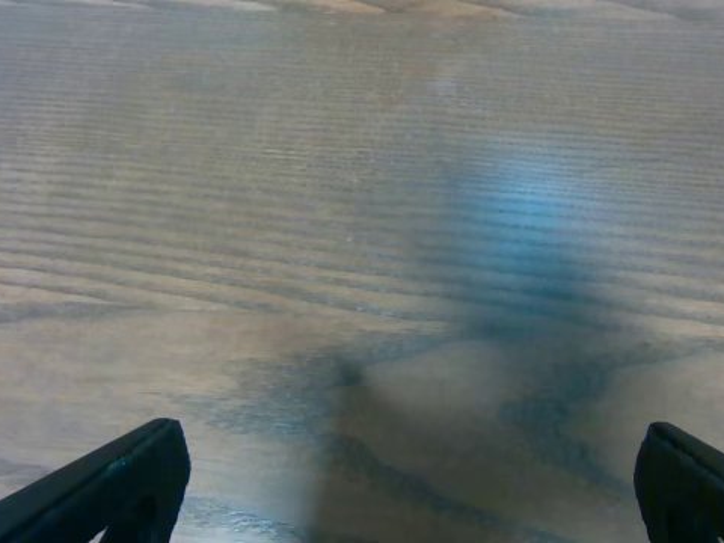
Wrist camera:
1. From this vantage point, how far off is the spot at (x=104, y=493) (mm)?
I'd estimate 75 mm.
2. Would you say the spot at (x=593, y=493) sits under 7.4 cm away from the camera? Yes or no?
No
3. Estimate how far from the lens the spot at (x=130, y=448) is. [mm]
Roughly 82 mm.
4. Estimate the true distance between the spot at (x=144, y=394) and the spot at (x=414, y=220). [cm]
Close to 12.8 cm.
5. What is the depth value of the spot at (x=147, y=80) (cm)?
The depth is 26.8 cm.
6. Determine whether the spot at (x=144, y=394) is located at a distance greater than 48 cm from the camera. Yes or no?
No
